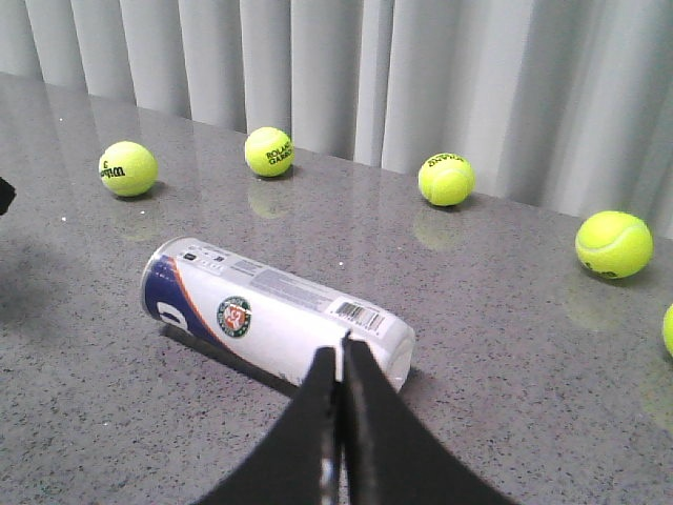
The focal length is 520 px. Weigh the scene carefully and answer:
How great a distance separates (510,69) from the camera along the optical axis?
24.62 inches

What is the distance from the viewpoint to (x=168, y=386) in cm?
38.4

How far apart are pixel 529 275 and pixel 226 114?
0.606 meters

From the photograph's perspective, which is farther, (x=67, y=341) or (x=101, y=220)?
(x=101, y=220)

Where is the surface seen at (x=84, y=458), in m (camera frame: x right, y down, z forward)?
(-0.157, 0.138, 0.331)

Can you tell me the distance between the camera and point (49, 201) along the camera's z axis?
2.076 feet

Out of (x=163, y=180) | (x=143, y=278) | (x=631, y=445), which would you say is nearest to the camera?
(x=631, y=445)

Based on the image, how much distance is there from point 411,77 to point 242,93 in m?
0.328

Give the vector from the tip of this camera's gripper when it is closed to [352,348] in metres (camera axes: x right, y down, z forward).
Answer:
(0.001, -0.009, -0.008)

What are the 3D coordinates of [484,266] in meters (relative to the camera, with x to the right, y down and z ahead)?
(0.158, 0.027, 0.541)

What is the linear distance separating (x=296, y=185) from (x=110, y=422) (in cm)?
41.3

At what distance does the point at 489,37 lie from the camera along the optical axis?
0.630 m

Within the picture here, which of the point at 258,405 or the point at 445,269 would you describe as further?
the point at 445,269

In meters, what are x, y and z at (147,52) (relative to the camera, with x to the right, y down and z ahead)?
(-0.338, -0.343, 0.951)

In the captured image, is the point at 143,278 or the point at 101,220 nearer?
the point at 143,278

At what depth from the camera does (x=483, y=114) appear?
66.8 cm

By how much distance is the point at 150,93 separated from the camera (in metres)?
0.995

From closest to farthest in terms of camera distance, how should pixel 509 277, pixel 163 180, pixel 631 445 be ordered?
pixel 631 445 → pixel 509 277 → pixel 163 180

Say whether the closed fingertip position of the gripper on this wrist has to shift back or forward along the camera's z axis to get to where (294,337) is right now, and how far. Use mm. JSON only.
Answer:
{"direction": "forward", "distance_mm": 222}

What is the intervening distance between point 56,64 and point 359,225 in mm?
813

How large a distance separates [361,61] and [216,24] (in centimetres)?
27.3

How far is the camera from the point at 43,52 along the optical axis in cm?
104.7

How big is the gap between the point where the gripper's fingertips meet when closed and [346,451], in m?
0.023

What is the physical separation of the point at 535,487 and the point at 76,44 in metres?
1.085

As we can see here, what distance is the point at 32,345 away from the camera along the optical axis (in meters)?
0.417

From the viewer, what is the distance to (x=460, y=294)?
0.497 m

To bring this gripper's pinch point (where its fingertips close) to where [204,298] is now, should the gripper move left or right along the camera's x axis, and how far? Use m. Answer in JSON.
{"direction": "left", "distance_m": 0.096}
